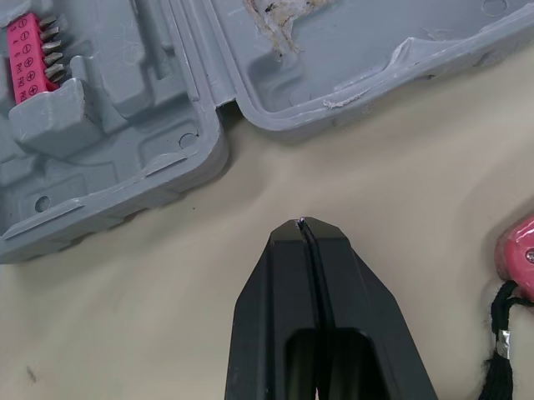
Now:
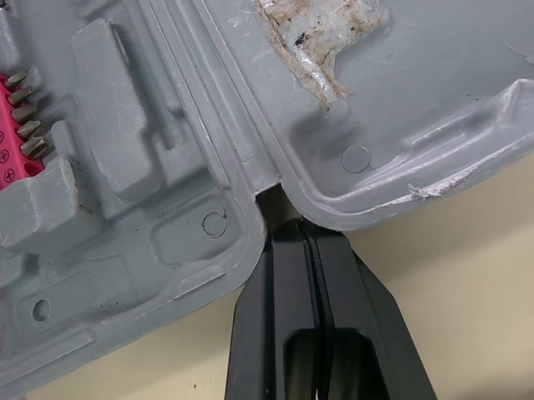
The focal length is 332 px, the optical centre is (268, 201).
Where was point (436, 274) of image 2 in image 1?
hidden
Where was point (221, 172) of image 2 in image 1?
moved
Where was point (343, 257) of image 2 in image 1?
on the gripper
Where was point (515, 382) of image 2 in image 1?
out of view
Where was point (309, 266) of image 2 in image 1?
on the gripper
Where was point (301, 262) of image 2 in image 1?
on the gripper
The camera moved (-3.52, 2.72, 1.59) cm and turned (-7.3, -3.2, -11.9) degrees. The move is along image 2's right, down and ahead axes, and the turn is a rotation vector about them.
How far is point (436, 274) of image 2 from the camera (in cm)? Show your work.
Match in image 1: hidden, so can't triangulate
Estimated depth ~ 9.6 cm
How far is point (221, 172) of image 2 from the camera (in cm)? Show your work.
Match in image 1: it moved, so can't triangulate
Estimated depth ~ 8.6 cm
